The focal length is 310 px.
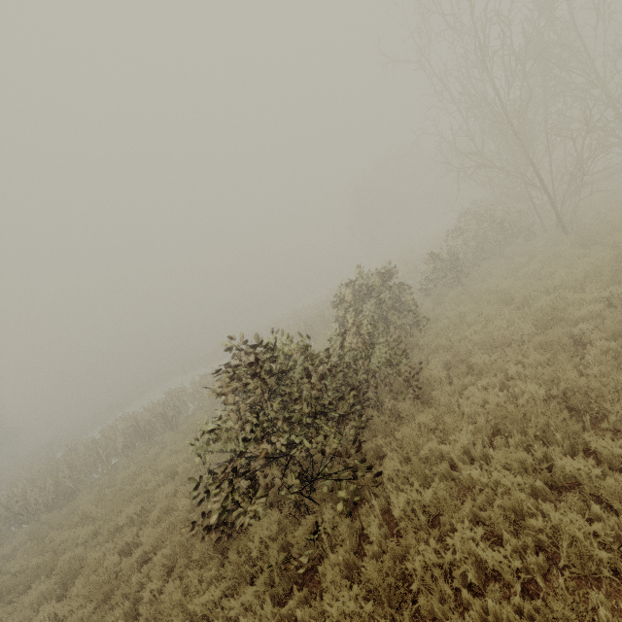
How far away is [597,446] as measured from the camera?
4246 millimetres

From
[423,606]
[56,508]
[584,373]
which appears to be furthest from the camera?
[56,508]

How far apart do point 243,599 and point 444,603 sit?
296 centimetres

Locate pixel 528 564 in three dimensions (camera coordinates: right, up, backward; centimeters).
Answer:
(247, -288, -354)

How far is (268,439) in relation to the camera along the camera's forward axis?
6.29 meters

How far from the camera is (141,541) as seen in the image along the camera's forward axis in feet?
27.1

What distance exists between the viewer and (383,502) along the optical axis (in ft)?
18.0

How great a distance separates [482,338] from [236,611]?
26.6 feet

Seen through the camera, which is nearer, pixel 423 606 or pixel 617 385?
pixel 423 606

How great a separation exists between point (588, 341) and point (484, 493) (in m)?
4.73

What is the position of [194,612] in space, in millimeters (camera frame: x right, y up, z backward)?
(-1877, -4878, -5027)

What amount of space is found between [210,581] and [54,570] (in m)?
6.13

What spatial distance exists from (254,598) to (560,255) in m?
15.2

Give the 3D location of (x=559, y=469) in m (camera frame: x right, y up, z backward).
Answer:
(3.49, -2.23, -4.37)

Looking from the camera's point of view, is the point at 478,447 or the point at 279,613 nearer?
the point at 279,613

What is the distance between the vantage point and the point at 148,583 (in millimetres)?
6301

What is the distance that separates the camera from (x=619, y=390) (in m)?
5.19

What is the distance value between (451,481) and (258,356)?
3.91 m

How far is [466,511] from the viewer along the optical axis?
4.39 meters

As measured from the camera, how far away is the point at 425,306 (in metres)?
14.2

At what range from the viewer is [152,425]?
17.8 m

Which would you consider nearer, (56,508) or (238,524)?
(238,524)

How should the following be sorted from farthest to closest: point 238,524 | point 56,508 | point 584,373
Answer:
point 56,508
point 584,373
point 238,524
